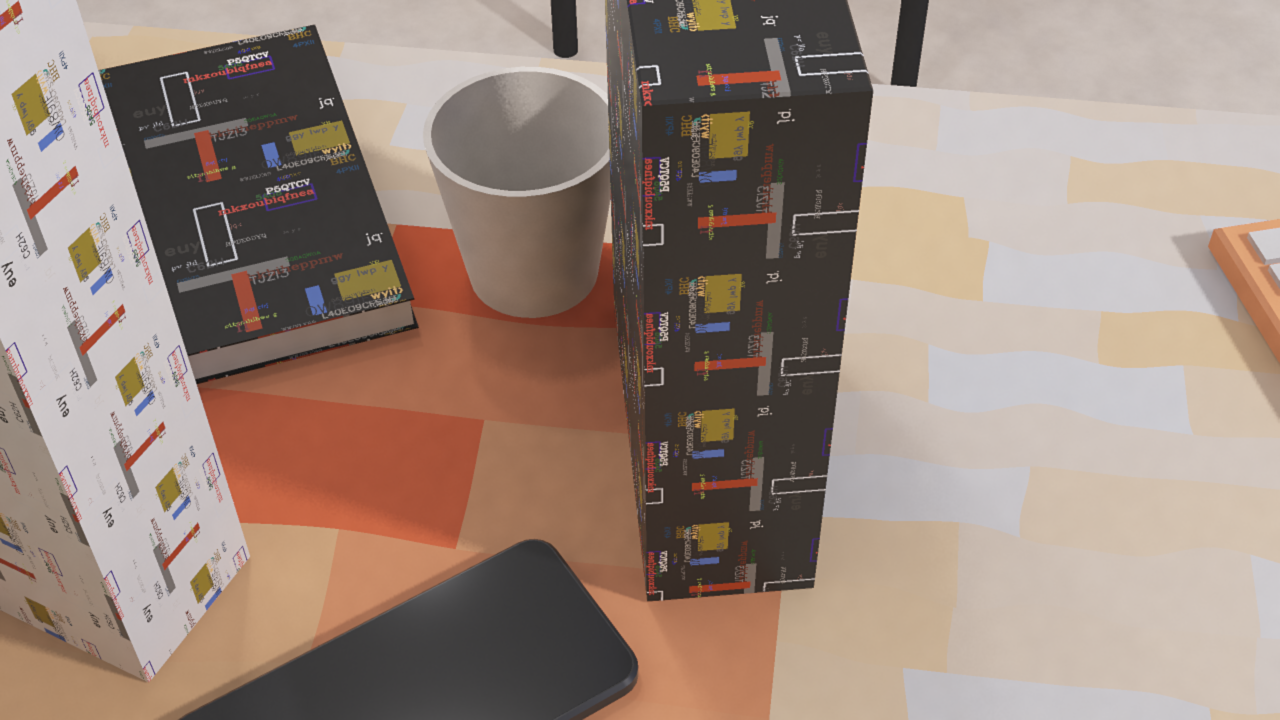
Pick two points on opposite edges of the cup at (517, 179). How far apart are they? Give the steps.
Real size: about 9.8 cm
Opposite edges: (514, 67), (521, 316)
Size in the image = sqrt((521 - 514)^2 + (316 - 67)^2) = 249 px
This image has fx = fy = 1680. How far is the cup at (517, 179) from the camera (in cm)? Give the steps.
Depth = focal length * real size / size in the image = 1680 * 9.8 / 249 = 66.1 cm
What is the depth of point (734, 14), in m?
0.44
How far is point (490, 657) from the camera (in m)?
0.56
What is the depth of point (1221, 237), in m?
0.68
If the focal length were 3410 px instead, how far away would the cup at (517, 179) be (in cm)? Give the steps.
Depth = focal length * real size / size in the image = 3410 * 9.8 / 249 = 134.2 cm
